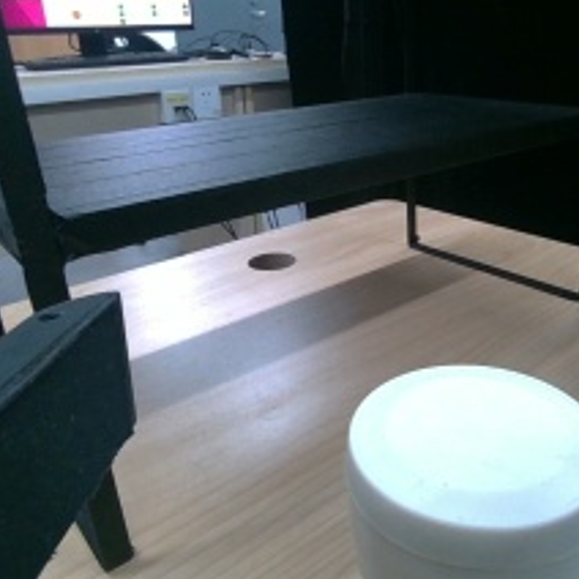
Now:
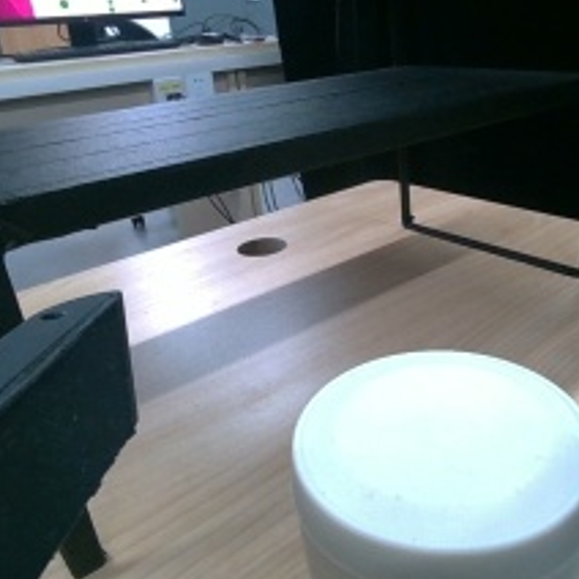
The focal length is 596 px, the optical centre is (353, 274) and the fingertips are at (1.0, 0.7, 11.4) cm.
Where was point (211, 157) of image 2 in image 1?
[250, 181]
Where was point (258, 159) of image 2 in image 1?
[292, 183]
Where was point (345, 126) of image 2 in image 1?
[371, 154]
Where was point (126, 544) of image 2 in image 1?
[152, 540]
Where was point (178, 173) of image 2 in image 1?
[221, 195]
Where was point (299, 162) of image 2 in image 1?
[327, 187]
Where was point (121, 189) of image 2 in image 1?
[169, 209]
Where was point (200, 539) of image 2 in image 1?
[222, 537]
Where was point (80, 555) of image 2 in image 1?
[109, 549]
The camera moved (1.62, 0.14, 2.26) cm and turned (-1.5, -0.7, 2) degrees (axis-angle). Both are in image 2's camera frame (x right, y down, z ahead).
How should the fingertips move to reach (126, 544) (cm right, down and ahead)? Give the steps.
Match in image 1: (152, 540)
Lens distortion: small
With the camera's turn undone = (152, 540) rotated by (1.5, 0.7, -2) degrees = (171, 527)
Parallax in x = 171 - 126 = 45 px
Pixels from centre = 171 - 353 = -182 px
Depth = (focal length * move right - pixels from centre * move ahead) / parallax = (596 * 1.62 - (-182) * 2.26) / 45 = (965.52 - (-411.32)) / 45 = 1376.84 / 45 = 30.6 cm
Right of the camera ≈ -11.8 cm
Down from the camera ≈ 14.1 cm
From the fingertips = (right, down, depth) - fingertips = (-11.8, 14.1, 30.6) - (1.0, 0.7, 11.4) = (-12.8, 13.4, 19.2) cm
Would closing now pinch that exact spot? no
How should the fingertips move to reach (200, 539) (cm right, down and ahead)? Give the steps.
Match in image 1: (222, 537)
Lens distortion: small
With the camera's turn undone = (222, 537) rotated by (1.5, 0.7, -2) degrees = (240, 522)
Parallax in x = 240 - 200 = 40 px
Pixels from centre = 240 - 353 = -113 px
Depth = (focal length * move right - pixels from centre * move ahead) / parallax = (596 * 1.62 - (-113) * 2.26) / 40 = (965.52 - (-255.38)) / 40 = 1220.9 / 40 = 30.5 cm
Right of the camera ≈ -7.9 cm
Down from the camera ≈ 13.7 cm
From the fingertips = (right, down, depth) - fingertips = (-7.9, 13.7, 30.5) - (1.0, 0.7, 11.4) = (-8.9, 13.0, 19.1) cm
Would closing now pinch that exact spot? no
